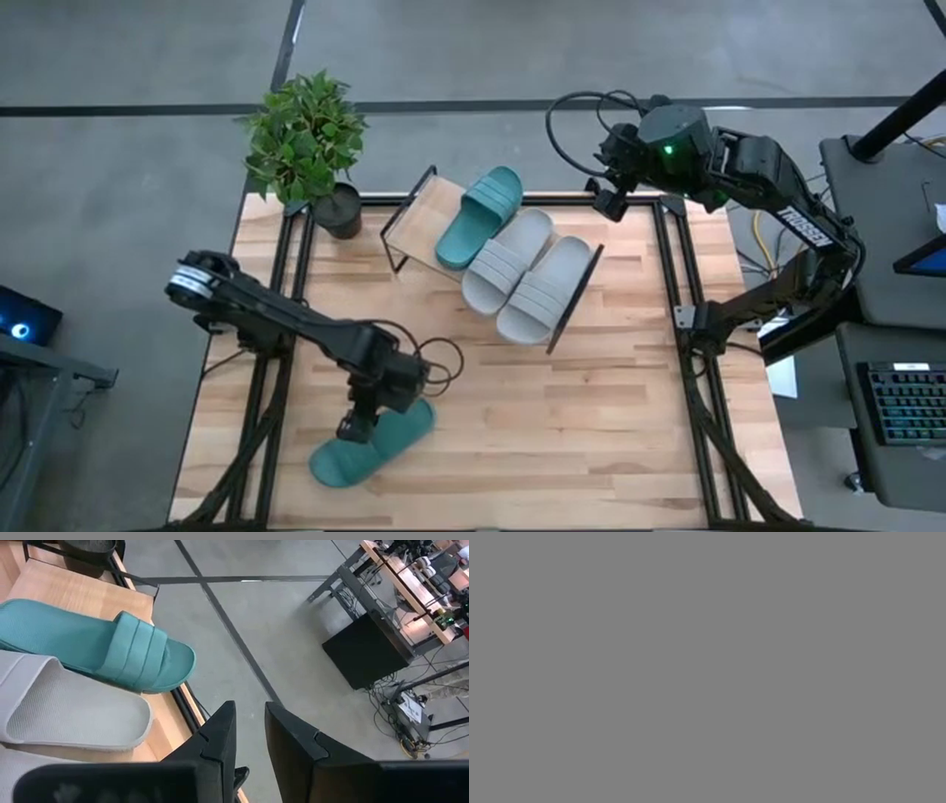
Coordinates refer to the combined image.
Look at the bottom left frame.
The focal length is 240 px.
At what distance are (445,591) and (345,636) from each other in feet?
2.923

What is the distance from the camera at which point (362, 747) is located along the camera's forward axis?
2.078 metres

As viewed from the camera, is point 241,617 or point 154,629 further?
point 241,617

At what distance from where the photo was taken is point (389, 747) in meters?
2.253

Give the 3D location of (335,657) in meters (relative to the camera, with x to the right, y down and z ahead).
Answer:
(1.055, -0.120, 2.448)

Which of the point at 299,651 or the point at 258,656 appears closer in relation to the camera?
the point at 258,656

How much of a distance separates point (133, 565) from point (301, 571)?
2.227 metres

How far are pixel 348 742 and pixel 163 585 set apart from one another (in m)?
2.004

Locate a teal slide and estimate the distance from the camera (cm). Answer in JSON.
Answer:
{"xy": [110, 649], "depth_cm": 30.6}

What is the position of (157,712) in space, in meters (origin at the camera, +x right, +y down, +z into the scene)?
(-0.156, 0.087, 0.489)

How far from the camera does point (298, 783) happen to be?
0.067 meters

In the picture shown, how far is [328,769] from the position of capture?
5.1cm

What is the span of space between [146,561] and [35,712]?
194.6cm

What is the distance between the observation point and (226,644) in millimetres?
1887

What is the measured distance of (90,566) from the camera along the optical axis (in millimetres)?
547

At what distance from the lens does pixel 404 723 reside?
8.125ft

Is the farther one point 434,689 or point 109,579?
point 434,689

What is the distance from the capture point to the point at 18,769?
0.766ft
